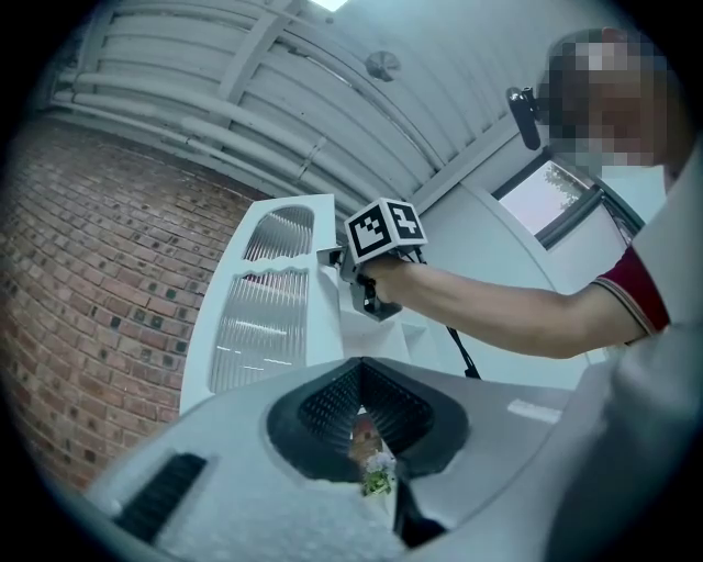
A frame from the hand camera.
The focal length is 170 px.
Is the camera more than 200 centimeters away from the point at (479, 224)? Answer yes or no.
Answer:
No
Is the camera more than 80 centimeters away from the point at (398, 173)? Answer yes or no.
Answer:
Yes
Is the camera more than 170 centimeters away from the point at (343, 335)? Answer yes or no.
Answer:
No
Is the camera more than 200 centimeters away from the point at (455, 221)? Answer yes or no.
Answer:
No
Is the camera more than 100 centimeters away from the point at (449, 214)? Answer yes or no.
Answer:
Yes
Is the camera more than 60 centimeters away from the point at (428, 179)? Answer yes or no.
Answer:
Yes
